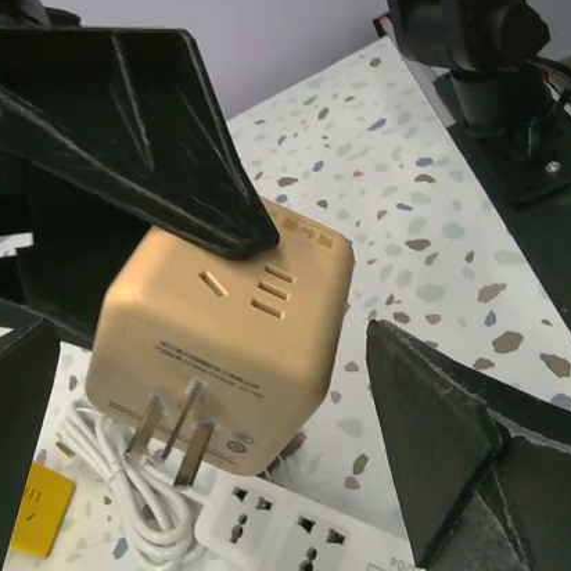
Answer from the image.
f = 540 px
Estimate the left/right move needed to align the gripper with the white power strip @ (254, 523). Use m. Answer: Maybe 0.016 m to the right.
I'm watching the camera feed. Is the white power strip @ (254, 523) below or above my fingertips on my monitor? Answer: The white power strip @ (254, 523) appears below the fingertips in the frame.
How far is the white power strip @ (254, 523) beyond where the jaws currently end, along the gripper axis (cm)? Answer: Roughly 0.7 cm.
